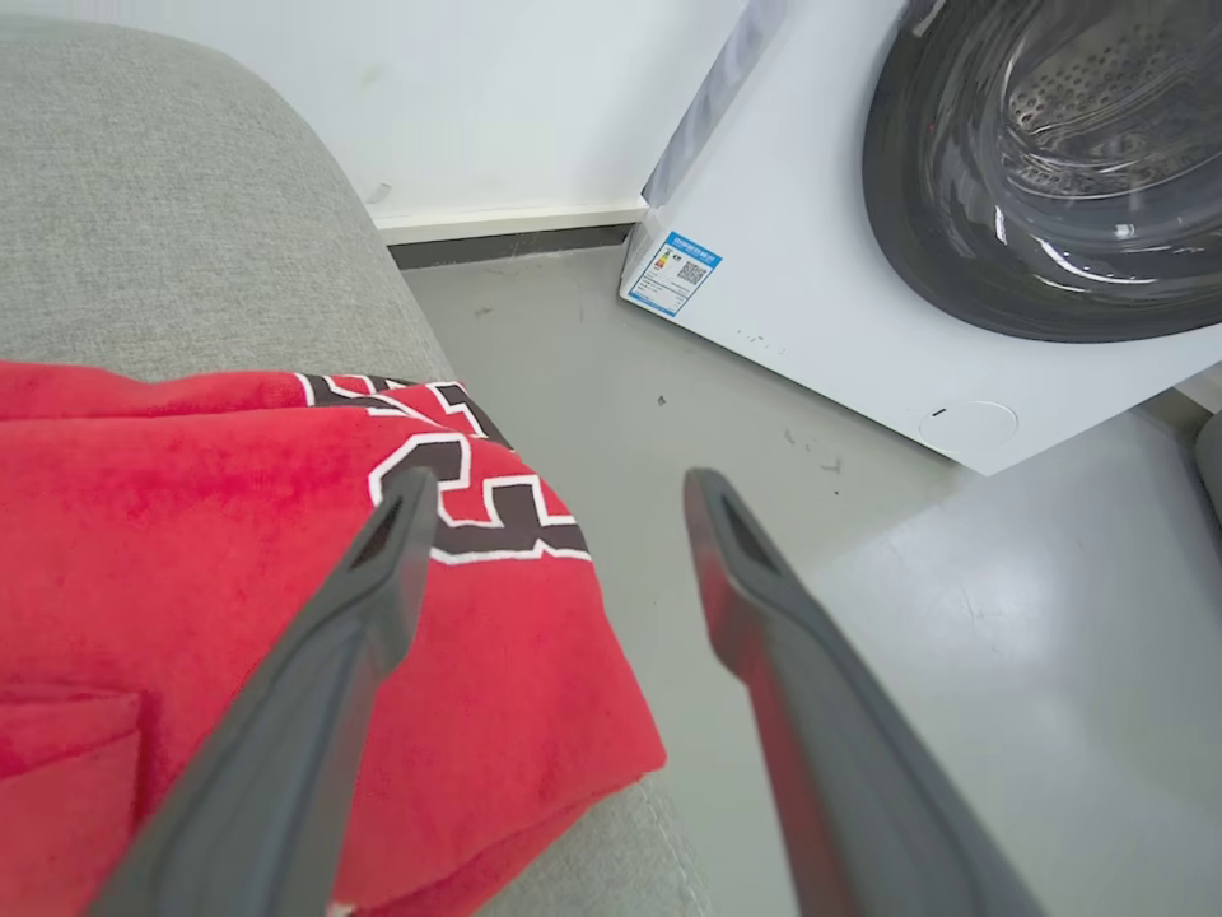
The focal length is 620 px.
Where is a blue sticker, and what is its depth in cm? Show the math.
Location: (674, 273)
Endpoints: (646, 308), (697, 245)
Span in pixels = √((697 - 646)² + (308 - 245)²) = 81 px
Actual span ≈ 9.6 cm
Depth = focal length × actual span / span in pixels = 620 × 9.6 / 81 = 73.5 cm
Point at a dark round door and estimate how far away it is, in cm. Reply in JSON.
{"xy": [1115, 153], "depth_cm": 53.4}
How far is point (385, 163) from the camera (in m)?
0.578
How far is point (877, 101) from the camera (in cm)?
54.2
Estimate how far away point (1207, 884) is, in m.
0.726
